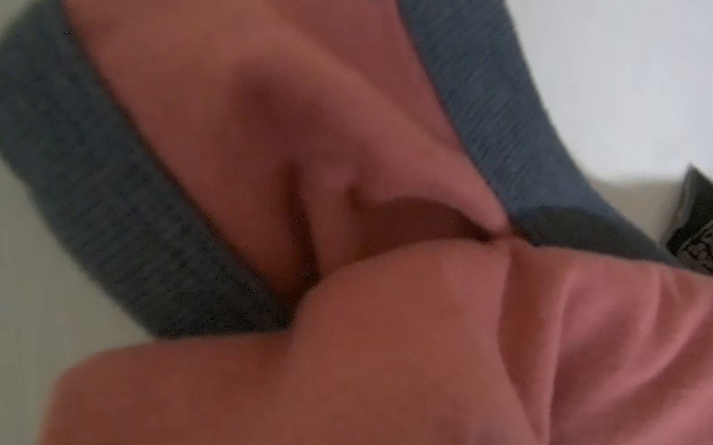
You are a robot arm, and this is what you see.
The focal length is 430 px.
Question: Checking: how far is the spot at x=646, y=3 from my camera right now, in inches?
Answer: 3.9 in or so.

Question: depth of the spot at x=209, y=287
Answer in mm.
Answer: Around 76 mm.

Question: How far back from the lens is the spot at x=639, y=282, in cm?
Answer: 7.9 cm.

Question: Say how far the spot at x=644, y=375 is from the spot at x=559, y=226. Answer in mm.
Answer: ~35 mm

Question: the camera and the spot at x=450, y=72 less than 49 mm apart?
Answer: no

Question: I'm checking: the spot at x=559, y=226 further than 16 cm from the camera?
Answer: no

